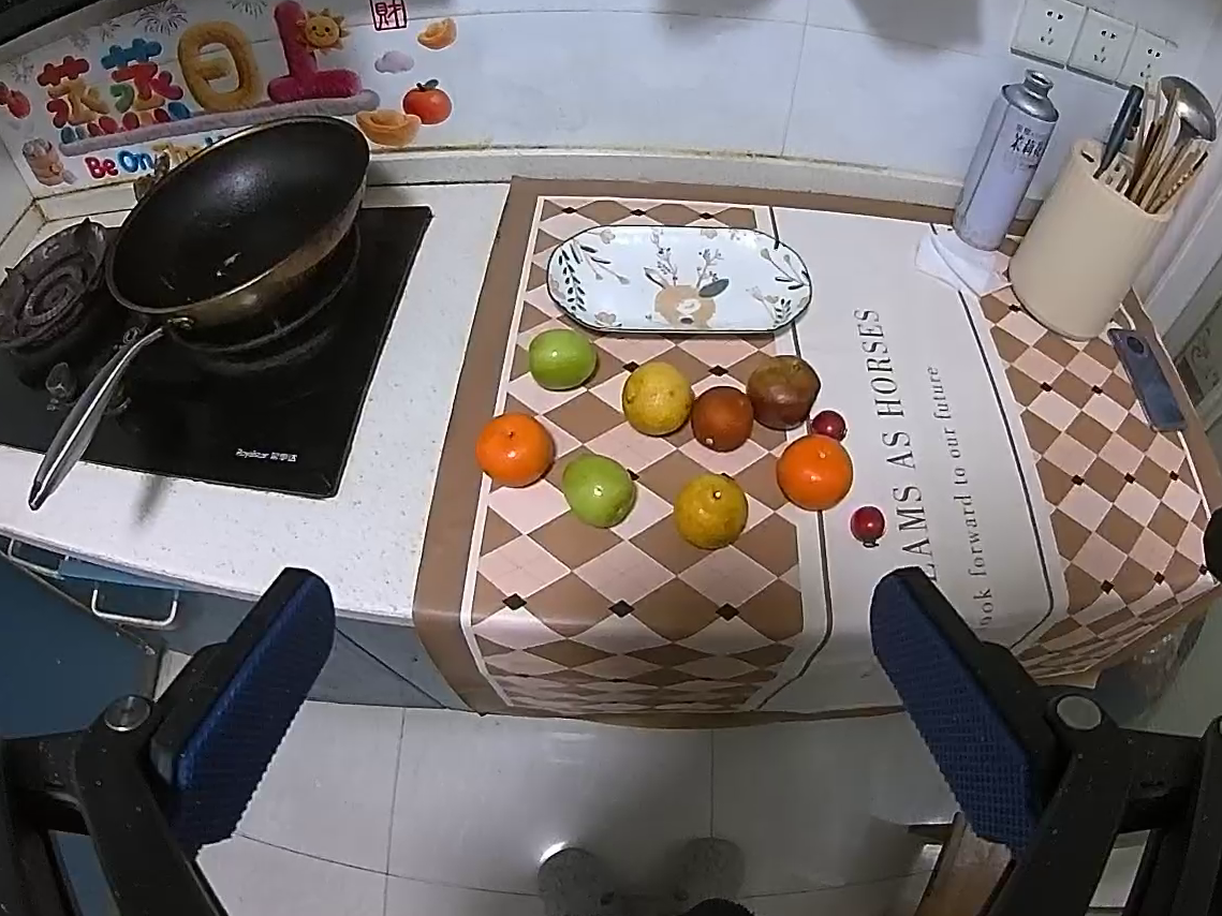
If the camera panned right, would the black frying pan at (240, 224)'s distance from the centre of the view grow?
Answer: yes
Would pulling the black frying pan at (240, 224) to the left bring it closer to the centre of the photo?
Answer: no
